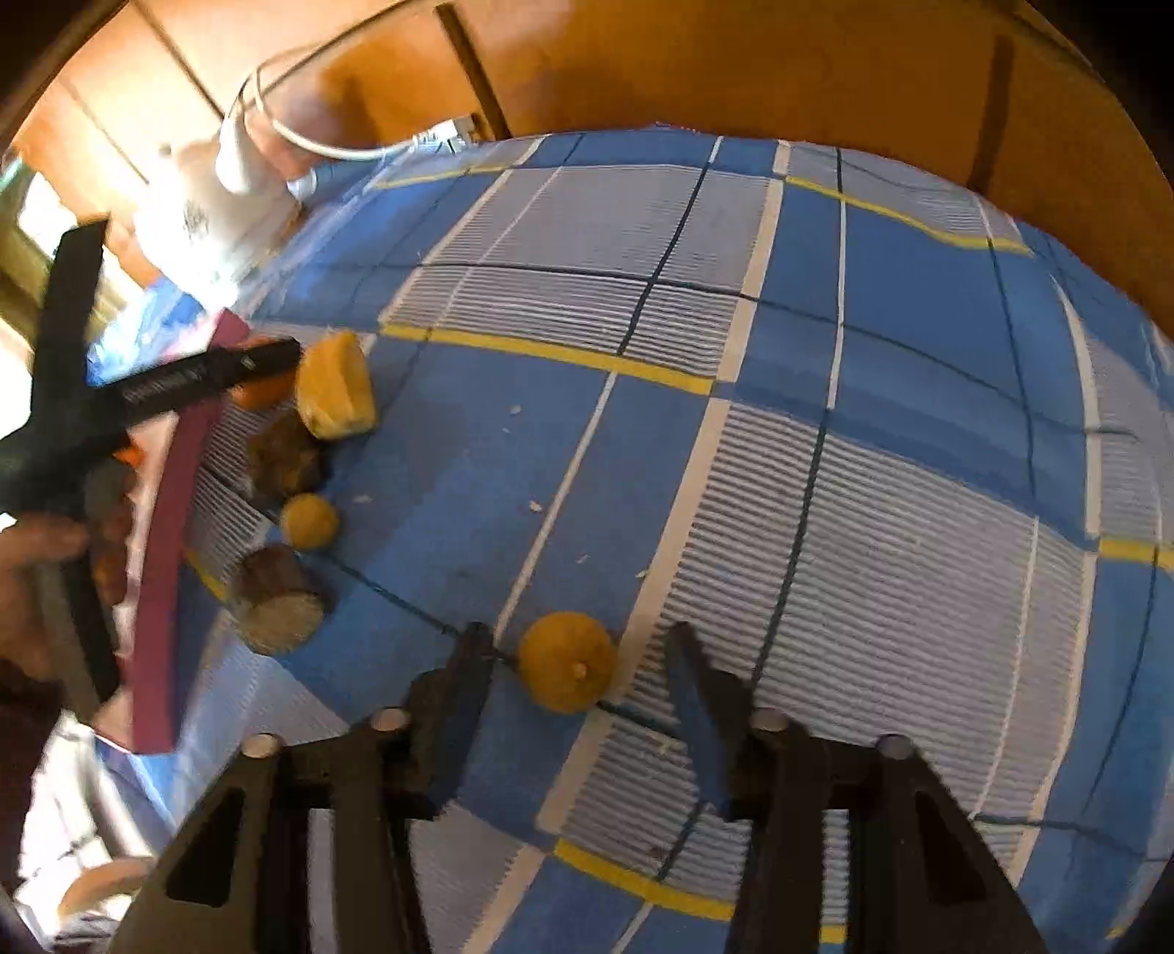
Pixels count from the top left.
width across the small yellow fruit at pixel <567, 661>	2.6 centimetres
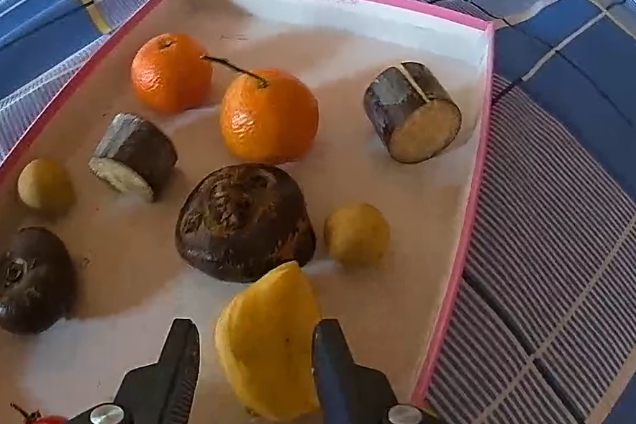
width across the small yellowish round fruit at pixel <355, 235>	2.5 centimetres
